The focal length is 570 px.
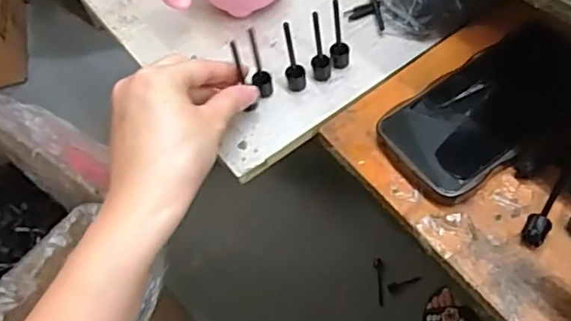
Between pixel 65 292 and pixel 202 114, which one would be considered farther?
pixel 202 114

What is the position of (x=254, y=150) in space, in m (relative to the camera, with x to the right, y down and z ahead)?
(-0.020, -0.007, 0.410)

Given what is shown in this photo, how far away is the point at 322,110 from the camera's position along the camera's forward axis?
42.2 cm

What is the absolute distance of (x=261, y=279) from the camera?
3.711 ft

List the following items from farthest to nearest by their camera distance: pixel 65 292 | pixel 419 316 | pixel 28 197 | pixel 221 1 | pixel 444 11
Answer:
1. pixel 419 316
2. pixel 28 197
3. pixel 221 1
4. pixel 444 11
5. pixel 65 292

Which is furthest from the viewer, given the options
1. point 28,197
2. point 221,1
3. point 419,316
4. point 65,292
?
point 419,316

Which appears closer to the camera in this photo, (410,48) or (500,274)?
(500,274)

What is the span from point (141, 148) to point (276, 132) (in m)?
0.110

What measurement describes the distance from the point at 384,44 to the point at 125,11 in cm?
22.5

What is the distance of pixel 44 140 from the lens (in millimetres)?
928

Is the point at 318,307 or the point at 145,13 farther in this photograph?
the point at 318,307

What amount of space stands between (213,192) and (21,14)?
850mm

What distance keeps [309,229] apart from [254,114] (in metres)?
0.740

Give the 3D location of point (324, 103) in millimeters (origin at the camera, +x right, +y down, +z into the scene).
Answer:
(29, -42, 424)

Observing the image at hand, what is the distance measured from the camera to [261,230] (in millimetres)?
1151

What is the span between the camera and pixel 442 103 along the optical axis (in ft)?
1.622

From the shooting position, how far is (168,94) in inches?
13.46

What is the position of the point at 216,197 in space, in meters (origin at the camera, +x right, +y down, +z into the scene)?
(-0.131, 0.070, 1.152)

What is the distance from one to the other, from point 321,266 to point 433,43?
0.745 m

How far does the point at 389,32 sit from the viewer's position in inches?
17.81

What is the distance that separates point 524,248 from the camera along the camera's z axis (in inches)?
13.35

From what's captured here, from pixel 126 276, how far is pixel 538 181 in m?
0.255

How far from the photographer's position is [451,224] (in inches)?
13.99
